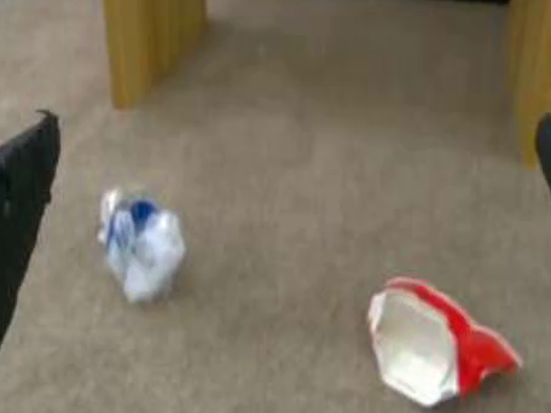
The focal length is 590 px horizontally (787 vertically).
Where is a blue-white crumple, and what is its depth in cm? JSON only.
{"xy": [140, 248], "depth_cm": 68.1}
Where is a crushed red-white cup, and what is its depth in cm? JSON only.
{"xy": [434, 342], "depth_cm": 56.9}
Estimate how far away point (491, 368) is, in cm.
54.9
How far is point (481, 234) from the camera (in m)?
0.762
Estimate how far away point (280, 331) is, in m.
0.652
